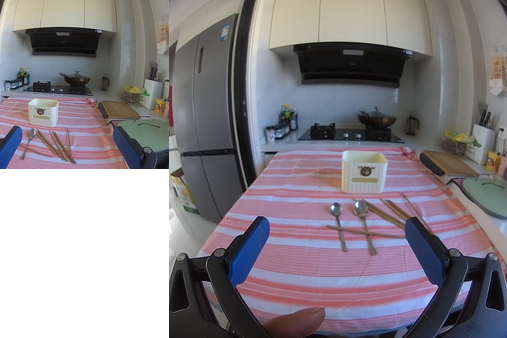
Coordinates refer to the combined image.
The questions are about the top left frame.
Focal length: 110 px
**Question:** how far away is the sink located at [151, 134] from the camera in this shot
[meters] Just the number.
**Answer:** 0.414

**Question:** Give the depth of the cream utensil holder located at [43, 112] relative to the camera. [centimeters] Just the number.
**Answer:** 54.1

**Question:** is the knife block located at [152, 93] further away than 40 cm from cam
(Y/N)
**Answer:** Y.

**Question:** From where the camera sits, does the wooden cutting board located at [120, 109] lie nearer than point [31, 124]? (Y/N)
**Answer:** N.

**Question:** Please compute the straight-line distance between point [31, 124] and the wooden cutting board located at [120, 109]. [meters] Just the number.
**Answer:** 0.586

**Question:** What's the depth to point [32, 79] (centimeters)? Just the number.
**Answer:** 151.7

